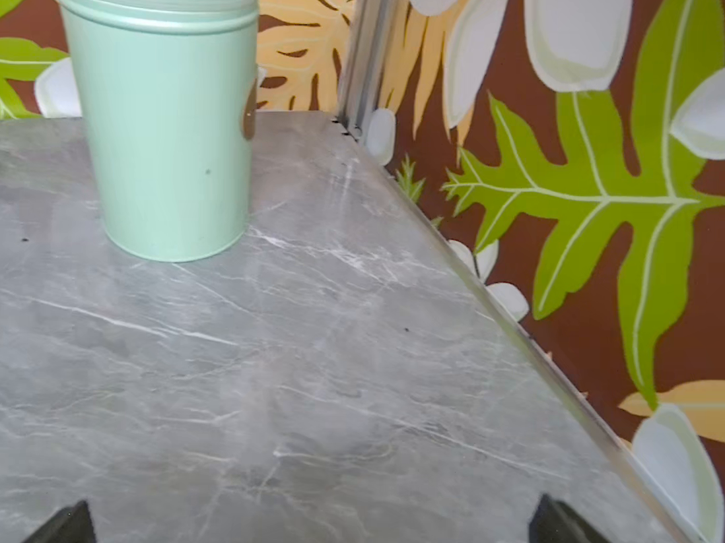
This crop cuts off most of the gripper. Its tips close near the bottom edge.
The alignment correction needed for the green straw cup at <161, 24> in the tool frame is 2.7 inches to the left and 3.7 inches up.
For the fingertips to be even with the green straw cup at <161, 24>, the arm must advance 6.8 inches.
